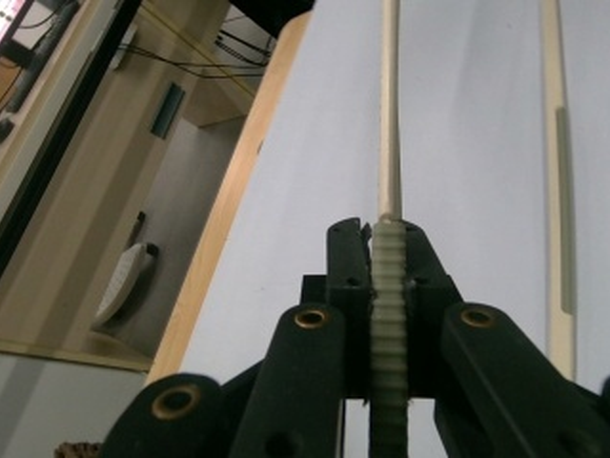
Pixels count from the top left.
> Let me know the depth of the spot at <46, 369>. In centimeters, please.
125.9 centimeters
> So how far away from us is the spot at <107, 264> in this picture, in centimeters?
141.4 centimeters
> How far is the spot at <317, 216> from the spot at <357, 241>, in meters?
0.323 meters
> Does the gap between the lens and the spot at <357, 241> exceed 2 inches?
yep
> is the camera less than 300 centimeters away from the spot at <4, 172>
yep
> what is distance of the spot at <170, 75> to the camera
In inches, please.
60.6 inches
